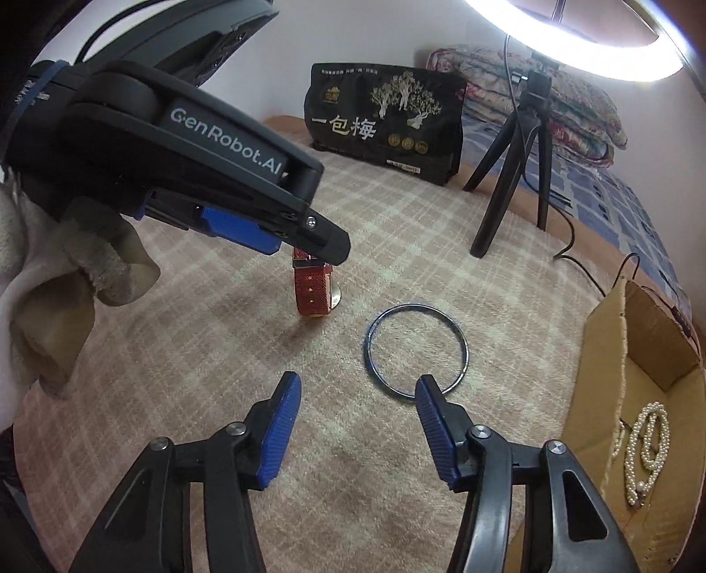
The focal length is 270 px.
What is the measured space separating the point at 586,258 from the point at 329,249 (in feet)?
1.07

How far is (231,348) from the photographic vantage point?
0.17m

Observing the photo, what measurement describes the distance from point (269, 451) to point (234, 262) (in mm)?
188

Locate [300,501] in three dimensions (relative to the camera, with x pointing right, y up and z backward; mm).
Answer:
(-29, -103, -114)

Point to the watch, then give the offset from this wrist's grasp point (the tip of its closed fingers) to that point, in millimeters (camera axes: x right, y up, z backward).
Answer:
[313,289], offset (-25, 46, -25)

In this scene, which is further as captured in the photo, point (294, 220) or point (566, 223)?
point (566, 223)

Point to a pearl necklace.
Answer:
(645,449)

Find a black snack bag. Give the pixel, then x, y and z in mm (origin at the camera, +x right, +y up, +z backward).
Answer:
[383,121], at (37, 241, -294)

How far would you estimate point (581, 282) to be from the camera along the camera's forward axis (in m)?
0.22

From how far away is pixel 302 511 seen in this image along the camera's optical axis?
11.1 centimetres

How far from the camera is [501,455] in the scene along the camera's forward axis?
0.06 metres

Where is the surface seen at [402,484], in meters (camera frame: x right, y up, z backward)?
(0.025, -0.095, -0.122)

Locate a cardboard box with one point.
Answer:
[617, 396]

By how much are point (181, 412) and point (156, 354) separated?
0.178ft

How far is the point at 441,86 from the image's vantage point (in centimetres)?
22.8

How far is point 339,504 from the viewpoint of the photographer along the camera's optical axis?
0.376 ft

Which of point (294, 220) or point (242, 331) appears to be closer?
point (294, 220)

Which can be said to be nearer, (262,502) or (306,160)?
(306,160)

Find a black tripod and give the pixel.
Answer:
[516,176]

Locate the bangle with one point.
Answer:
[416, 351]

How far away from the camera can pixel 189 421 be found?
136 mm

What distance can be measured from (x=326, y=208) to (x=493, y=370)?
21.5 cm

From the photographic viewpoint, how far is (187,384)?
15.1cm
